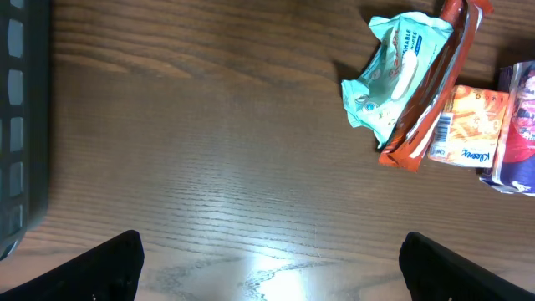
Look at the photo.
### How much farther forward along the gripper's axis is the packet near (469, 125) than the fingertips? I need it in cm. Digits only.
16.6

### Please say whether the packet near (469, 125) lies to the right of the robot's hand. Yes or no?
Yes

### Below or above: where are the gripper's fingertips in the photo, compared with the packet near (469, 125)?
Below

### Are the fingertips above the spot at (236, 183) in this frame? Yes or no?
No

